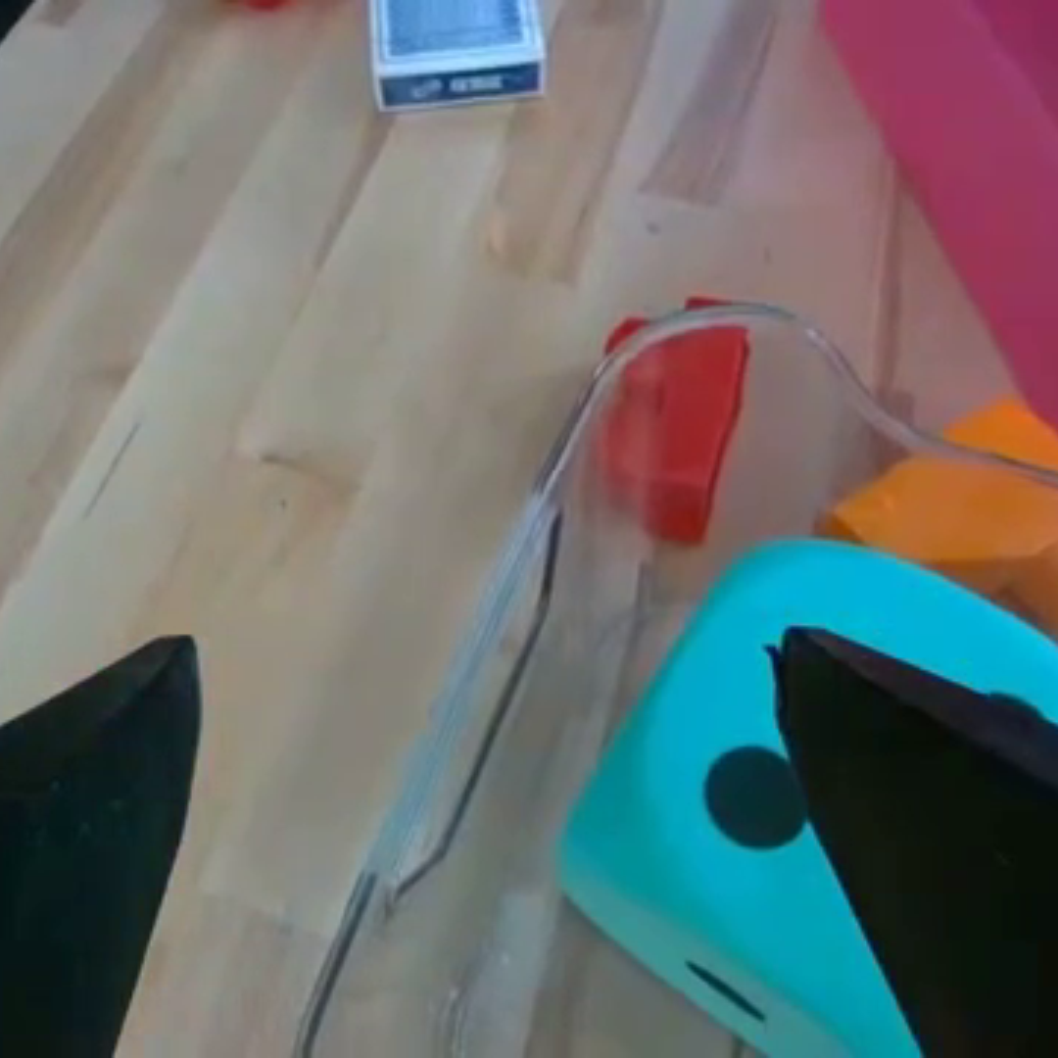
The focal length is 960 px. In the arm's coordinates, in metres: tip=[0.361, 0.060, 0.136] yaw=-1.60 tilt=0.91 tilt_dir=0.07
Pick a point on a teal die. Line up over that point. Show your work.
Teal die: pixel (697, 877)
Going straight down, the gripper lands at: (539, 907)
Offset right in the image ≈ 0.026 m
Offset up in the image ≈ -0.009 m (measured in the arm's xy plane; from this camera angle, the point appears above the landing spot)
Image right, in the arm's axes = (cos(yaw), sin(yaw)) = (cos(-1.60), sin(-1.60)) = (-0.029, -1.000)
Image up, in the arm's axes = (-sin(yaw), cos(yaw)) = (1.000, -0.029)
Move = offset right × image right + offset up × image up = 0.026 × (-0.029, -1.000) + (-0.009) × (1.000, -0.029) = (-0.010, -0.026) m
New position = tip + move = (0.361, 0.060) + (-0.010, -0.026) = (0.351, 0.034) m
Length of the move = √((-0.010)² + (-0.026)²) = 0.028 m
Lined up already (within 0.02 m)? 0.028 ≥ 0.02, so no
